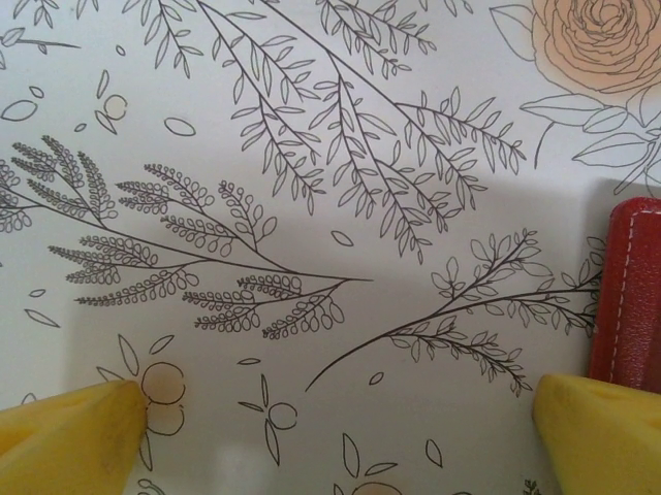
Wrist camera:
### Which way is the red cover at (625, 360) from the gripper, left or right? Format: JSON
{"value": "right"}

